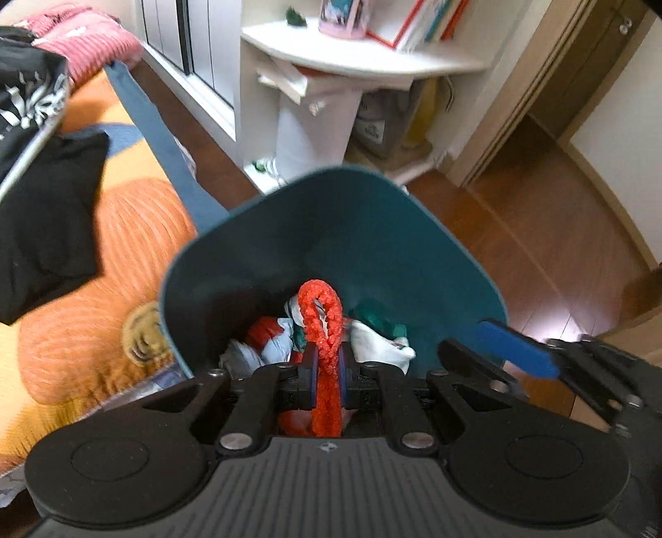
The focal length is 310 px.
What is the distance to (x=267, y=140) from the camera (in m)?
0.740

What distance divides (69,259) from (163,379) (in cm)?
16.9

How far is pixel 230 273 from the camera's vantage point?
26.6cm

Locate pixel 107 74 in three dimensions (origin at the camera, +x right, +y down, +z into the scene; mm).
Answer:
(-388, -355, 351)

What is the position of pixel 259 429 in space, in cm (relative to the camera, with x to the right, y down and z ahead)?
(-1.6, 3.5, 6.3)

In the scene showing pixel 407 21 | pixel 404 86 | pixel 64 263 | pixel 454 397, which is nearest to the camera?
pixel 454 397

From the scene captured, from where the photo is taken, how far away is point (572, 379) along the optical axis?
0.401 ft

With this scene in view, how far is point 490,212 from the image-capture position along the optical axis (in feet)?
2.999

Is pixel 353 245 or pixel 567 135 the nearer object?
pixel 353 245

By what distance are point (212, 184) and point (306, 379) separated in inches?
31.62

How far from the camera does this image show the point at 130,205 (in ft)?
0.889

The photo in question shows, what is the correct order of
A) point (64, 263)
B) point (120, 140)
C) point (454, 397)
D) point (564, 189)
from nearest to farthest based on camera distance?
point (454, 397) < point (64, 263) < point (120, 140) < point (564, 189)

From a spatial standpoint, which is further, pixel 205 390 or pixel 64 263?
pixel 64 263

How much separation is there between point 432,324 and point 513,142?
1319mm

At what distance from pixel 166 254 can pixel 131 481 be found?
0.854ft

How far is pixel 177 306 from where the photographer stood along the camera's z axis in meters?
0.202

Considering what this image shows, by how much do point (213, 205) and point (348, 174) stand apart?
15.3 centimetres

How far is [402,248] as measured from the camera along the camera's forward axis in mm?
303

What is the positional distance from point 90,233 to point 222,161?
2.155 feet

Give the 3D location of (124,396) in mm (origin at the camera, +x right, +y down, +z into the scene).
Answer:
(-226, 134, 271)

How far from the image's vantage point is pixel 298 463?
0.053 metres

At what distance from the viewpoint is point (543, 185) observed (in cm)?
107.3

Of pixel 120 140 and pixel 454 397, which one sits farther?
pixel 120 140
